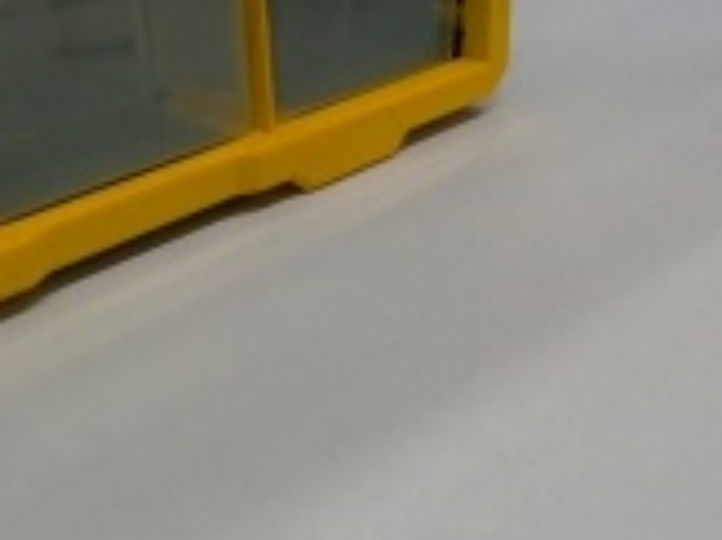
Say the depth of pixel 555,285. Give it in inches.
11.9 inches
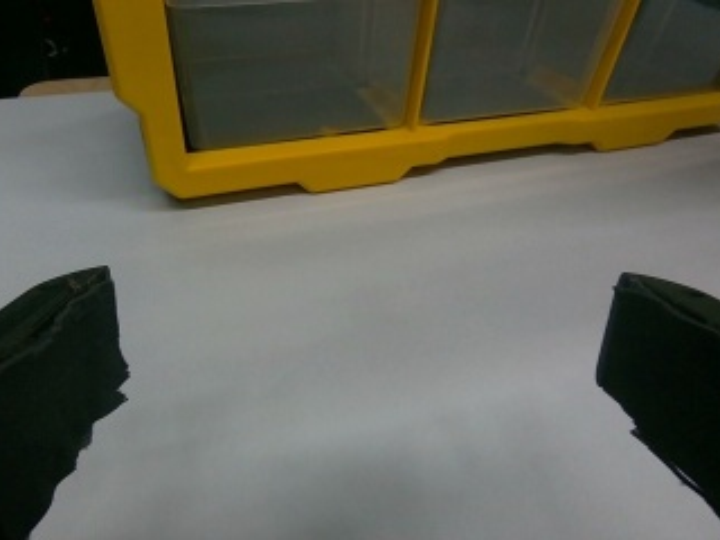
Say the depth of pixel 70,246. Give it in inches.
8.2 inches
